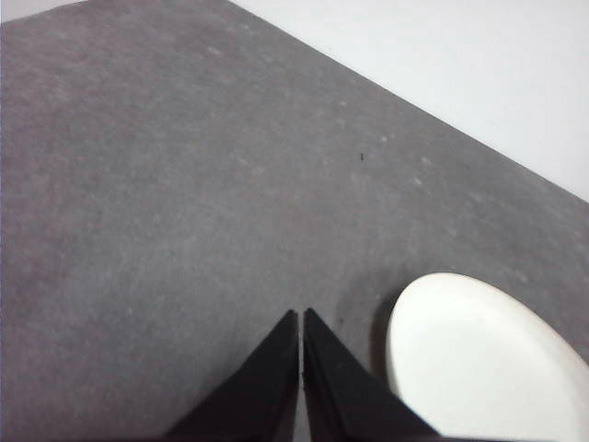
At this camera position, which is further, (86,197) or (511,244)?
(511,244)

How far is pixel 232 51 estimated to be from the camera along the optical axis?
0.530 metres

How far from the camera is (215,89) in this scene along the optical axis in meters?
0.438

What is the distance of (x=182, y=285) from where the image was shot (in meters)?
0.247

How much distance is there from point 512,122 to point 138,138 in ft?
2.028

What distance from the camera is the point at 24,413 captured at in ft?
0.556

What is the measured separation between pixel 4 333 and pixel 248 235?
6.13 inches

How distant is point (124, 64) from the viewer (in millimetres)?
393

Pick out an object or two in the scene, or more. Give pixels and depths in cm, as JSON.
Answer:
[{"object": "white plate", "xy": [479, 359], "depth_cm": 31.9}, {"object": "desk", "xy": [183, 203], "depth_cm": 29.7}]

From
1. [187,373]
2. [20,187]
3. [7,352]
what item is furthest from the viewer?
[20,187]

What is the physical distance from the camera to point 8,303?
0.197 m

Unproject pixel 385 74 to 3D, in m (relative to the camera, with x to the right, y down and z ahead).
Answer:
(0.137, -0.241, 0.684)

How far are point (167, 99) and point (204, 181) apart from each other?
11.0cm

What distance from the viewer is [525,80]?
0.661 metres

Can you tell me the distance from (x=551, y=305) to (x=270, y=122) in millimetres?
350

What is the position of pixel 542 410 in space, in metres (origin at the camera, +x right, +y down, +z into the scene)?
(0.179, 0.140, 0.311)

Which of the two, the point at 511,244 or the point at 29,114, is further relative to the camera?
the point at 511,244

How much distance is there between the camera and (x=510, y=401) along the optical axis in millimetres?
303
